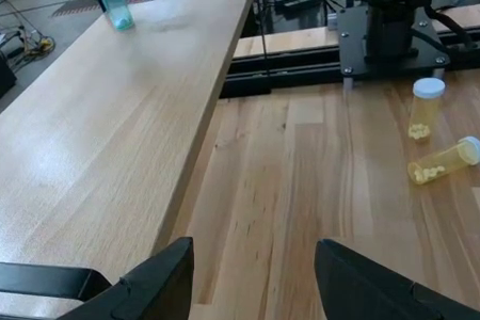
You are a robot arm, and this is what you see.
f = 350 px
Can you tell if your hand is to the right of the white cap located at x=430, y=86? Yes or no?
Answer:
no
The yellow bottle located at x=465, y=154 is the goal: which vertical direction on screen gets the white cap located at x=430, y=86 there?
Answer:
down
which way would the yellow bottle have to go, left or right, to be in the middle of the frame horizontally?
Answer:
left
